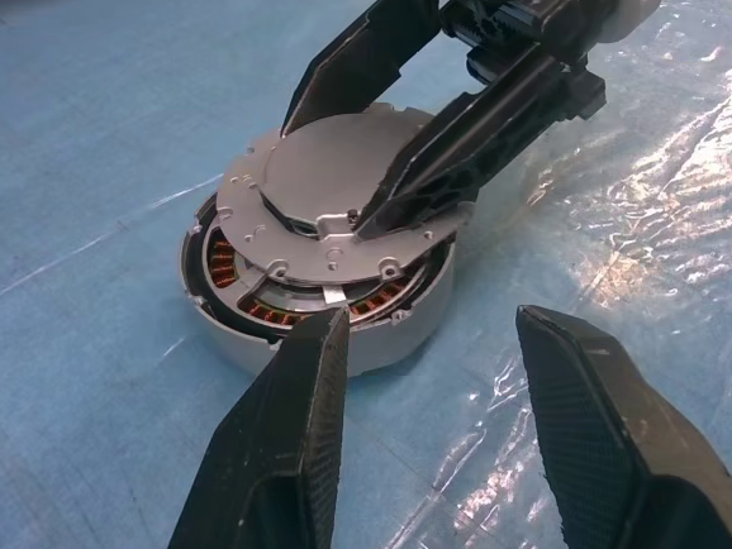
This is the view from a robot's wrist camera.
[request] Can you tell if the motor housing at (319, 294) is closer to the camera than the point at (242, 119)? (yes/no)
[reply] yes
[request] In three-dimensional space, how far apart are the copper-brown windings at (375, 300) and the point at (242, 119) in inches? Tell me briefly.
[reply] Estimated: 6.6 inches.
[request] How far into the scene is the copper-brown windings at (375, 300), counting from the camera in inches? Tell me briefly.
[reply] Maybe 5.7 inches.
[request] Camera-to-point at (148, 210) range in inches? Tell me briefly.
[reply] Roughly 8.9 inches.
[request] I'd like the distance from the camera to the point at (608, 528). Measure in inches. Tell me briefly.
[reply] Roughly 2.6 inches from the viewpoint.
[request] Who's closer to the camera, the point at (322, 163) or the point at (256, 486)? Answer in a sentence.
[reply] The point at (256, 486) is the nearer one.
